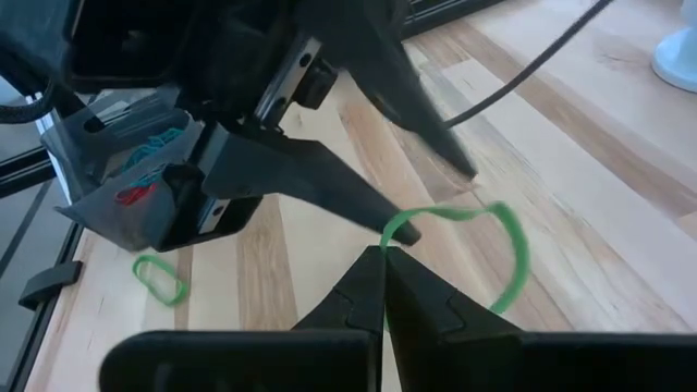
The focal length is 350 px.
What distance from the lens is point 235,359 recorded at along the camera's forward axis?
0.116 feet

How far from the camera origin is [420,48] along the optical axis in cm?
46.5

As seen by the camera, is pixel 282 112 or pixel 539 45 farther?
pixel 539 45

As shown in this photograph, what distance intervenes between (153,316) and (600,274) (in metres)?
0.338

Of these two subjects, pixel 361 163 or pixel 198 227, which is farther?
pixel 361 163

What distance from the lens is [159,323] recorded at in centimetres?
28.8

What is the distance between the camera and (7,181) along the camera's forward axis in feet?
1.639

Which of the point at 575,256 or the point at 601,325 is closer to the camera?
the point at 601,325

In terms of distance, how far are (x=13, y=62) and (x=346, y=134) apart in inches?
15.08

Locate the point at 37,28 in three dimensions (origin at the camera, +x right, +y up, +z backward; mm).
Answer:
(-80, 43, -89)

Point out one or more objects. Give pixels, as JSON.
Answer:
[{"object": "light green band", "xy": [503, 242]}]

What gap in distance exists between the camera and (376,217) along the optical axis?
0.127 metres

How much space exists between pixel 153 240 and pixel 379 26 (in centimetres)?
12.3

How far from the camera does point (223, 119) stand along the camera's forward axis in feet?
0.446

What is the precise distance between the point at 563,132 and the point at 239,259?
307 millimetres

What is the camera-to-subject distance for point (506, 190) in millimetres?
284

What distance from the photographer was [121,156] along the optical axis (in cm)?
46.9

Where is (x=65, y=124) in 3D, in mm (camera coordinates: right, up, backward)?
(-339, 87, -415)
